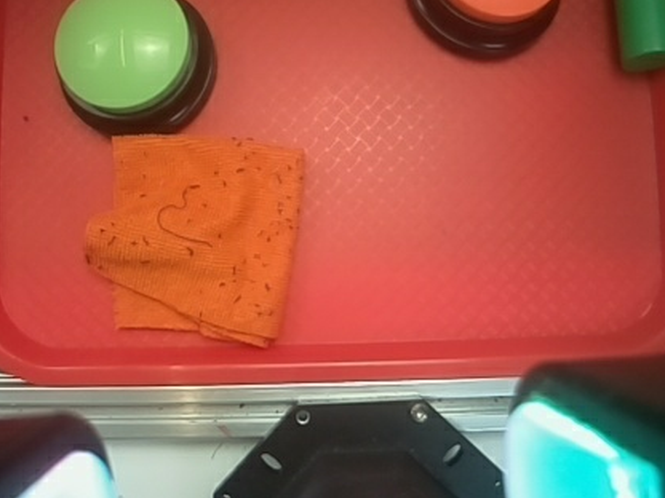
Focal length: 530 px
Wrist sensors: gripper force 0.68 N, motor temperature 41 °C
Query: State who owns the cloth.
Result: Can't tell from the photo
Query: Which is closer: point x=365, y=45, the green button at x=128, y=50?
Result: green button at x=128, y=50
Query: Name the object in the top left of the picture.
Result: A green push button
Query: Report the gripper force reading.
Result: 0.68 N
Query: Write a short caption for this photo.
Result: Objects on a red tray
